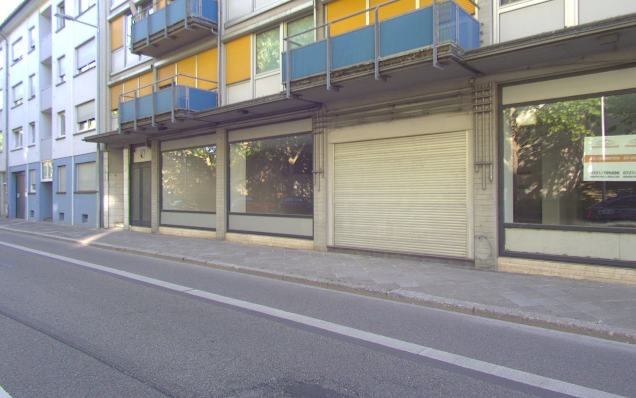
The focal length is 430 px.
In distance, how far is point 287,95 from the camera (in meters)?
9.26

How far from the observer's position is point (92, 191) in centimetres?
1946

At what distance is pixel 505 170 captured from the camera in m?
7.89

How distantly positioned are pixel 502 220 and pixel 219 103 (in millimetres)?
8748

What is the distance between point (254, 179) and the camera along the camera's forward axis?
19.2 metres

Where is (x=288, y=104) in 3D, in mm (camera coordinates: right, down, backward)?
(-715, -2258, -10392)

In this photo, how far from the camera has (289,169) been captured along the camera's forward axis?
825 inches

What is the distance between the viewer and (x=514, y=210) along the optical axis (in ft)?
27.2

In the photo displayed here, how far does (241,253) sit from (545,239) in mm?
6672

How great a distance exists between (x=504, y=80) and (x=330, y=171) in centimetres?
430

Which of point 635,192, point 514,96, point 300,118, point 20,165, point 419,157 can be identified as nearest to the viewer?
point 514,96

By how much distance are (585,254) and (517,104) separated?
2.71 metres

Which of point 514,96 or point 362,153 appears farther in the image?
point 362,153

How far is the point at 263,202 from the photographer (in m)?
19.6

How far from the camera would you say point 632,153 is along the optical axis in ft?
22.0

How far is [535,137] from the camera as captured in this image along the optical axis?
12.2 m

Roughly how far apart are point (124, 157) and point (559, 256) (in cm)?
1555

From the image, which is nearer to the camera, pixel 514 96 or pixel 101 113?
pixel 514 96

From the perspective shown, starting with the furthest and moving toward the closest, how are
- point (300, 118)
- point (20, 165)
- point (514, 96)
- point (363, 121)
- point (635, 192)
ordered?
point (20, 165) → point (635, 192) → point (300, 118) → point (363, 121) → point (514, 96)

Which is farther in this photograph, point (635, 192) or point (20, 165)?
point (20, 165)

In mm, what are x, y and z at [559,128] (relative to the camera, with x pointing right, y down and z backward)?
(6575, -1874, -11826)

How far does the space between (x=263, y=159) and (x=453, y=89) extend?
484 inches

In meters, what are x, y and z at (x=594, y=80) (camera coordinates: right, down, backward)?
(4.43, -1.84, -6.94)
